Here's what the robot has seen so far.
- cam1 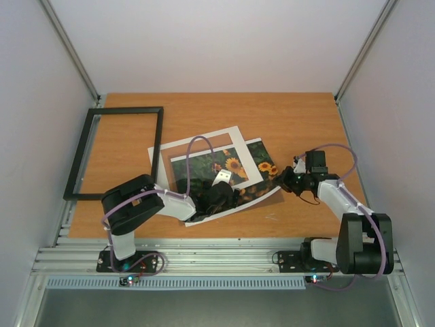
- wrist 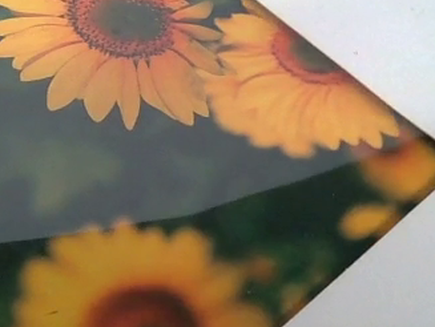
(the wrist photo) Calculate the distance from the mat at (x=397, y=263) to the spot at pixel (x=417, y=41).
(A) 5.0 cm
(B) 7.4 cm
(B)
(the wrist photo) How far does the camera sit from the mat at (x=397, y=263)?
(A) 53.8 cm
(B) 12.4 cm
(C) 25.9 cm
(B)
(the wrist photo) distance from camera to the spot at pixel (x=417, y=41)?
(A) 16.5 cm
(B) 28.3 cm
(A)
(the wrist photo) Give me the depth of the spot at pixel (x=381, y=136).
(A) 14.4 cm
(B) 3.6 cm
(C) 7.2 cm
(A)
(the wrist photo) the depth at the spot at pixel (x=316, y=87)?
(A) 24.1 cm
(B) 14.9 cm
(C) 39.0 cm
(B)
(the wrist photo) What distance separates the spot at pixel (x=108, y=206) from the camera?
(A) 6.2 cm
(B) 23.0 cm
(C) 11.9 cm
(C)
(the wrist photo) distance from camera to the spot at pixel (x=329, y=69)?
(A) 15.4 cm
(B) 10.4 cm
(A)
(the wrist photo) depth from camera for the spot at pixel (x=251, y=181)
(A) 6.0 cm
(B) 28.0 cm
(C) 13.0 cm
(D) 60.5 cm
(C)
